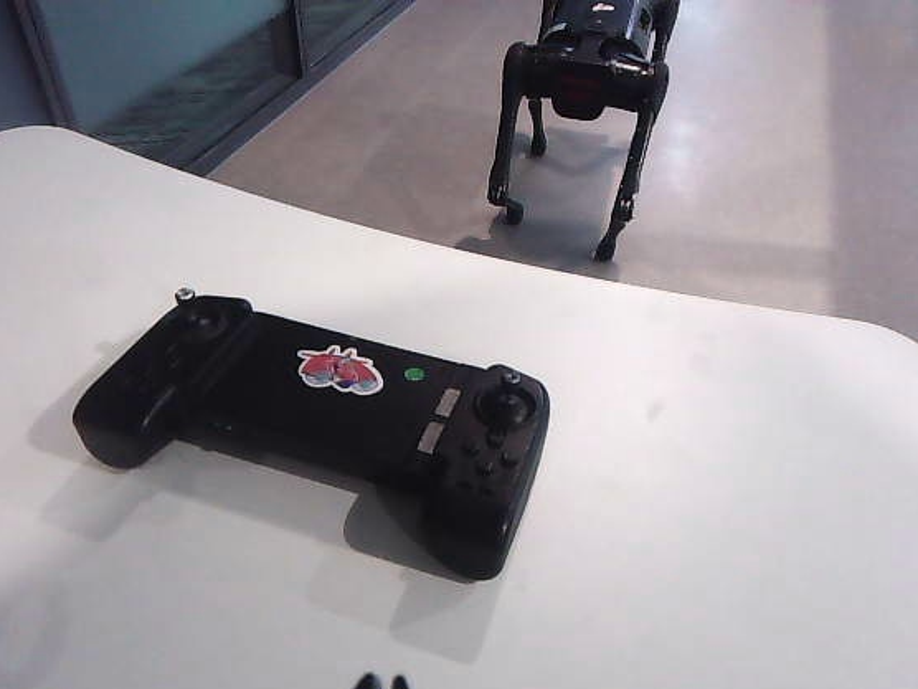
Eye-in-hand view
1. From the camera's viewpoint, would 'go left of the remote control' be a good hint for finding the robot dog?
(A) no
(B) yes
A
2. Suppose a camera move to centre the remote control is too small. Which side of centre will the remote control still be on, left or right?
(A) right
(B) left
B
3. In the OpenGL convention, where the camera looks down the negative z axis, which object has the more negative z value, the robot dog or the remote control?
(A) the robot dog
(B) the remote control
A
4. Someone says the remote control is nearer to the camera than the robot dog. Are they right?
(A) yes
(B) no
A
